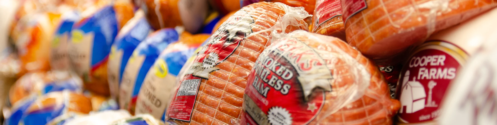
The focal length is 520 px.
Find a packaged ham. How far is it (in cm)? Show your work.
Pixel: (125, 49)
Opposite edges: (111, 95), (141, 10)
Span in the image = sqrt((141 - 111)**2 + (95 - 10)**2) = 90 px
True span ~ 21.0 cm
Depth = focal length * true span / span in the image = 520 * 21.0 / 90 = 121.3 cm
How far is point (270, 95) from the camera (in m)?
0.605
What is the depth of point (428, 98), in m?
0.577
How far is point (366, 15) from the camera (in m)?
0.607
